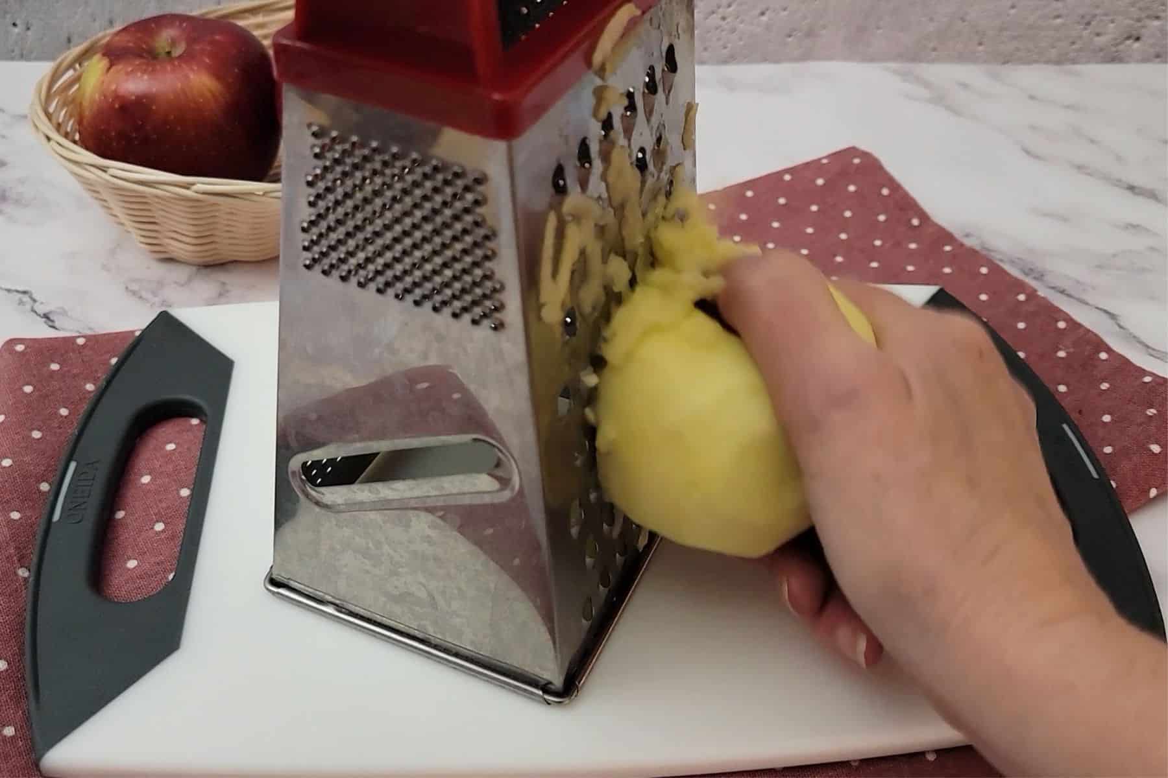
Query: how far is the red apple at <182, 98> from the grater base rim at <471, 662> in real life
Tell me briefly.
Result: Estimated: 25.3 cm.
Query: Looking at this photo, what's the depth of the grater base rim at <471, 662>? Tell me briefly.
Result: 43.3 cm or so.
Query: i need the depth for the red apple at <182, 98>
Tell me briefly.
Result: The depth is 56.7 cm.
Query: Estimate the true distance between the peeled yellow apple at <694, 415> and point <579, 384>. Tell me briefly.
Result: About 3.2 cm.
